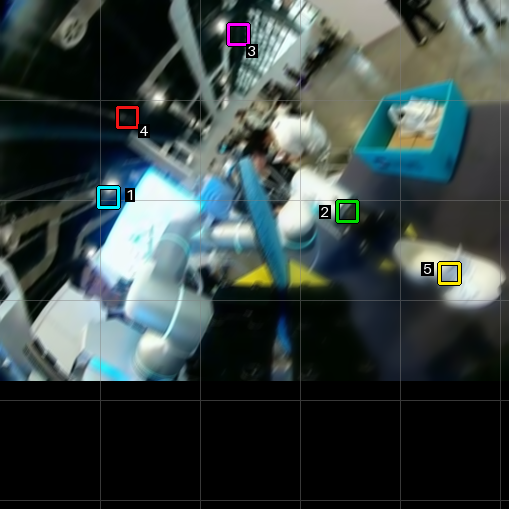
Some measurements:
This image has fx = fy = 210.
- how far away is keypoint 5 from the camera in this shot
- Roughly 23 centimeters.
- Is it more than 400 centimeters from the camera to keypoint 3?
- Yes.
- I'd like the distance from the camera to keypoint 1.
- Roughly 561 centimeters.
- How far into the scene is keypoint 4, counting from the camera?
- Roughly 532 centimeters.
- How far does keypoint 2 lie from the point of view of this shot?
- Roughly 50 centimeters.
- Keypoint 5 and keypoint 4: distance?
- Roughly 704 centimeters.
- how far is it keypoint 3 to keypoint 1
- Roughly 711 centimeters.
